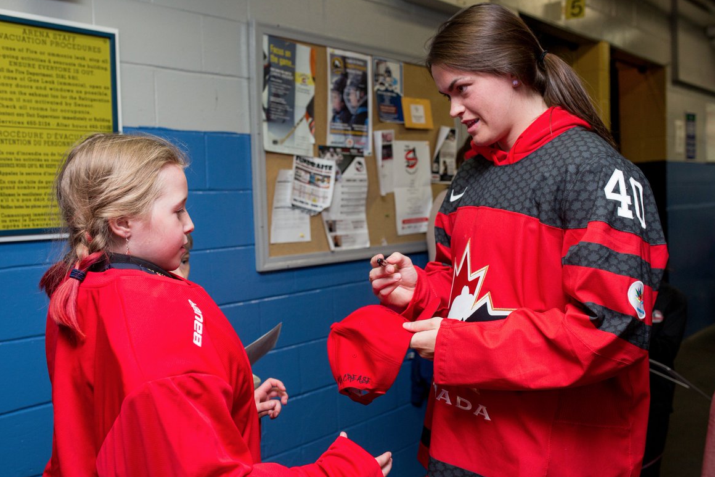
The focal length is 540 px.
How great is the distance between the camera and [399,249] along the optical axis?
2568 mm

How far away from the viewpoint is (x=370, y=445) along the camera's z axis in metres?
2.48

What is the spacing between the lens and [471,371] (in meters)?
1.01

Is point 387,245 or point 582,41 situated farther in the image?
point 582,41

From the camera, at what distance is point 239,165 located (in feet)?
6.52

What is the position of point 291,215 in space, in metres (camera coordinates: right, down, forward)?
(-0.26, -0.09, 2.14)

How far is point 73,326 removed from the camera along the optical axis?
2.63ft

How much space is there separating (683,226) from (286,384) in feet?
14.9

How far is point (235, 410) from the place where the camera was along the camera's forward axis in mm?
875

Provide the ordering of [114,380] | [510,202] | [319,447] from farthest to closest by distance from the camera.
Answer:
1. [319,447]
2. [510,202]
3. [114,380]

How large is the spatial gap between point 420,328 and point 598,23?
3.71 m

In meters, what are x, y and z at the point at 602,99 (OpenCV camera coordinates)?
(1.76, -1.00, 3.88)

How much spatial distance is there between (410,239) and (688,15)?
14.7ft

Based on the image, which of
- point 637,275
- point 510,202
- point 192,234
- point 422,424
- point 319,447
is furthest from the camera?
point 422,424

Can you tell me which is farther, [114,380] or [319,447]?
[319,447]

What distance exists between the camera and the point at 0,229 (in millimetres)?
1476

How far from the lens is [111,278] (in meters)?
0.80

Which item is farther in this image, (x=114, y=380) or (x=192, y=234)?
(x=192, y=234)

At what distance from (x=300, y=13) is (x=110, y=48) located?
2.57 ft

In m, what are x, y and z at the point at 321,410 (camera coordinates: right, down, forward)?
(-0.15, 0.73, 2.29)

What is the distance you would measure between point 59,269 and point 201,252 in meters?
0.98

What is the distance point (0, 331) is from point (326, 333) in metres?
1.18

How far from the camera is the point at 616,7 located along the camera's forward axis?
13.8 ft
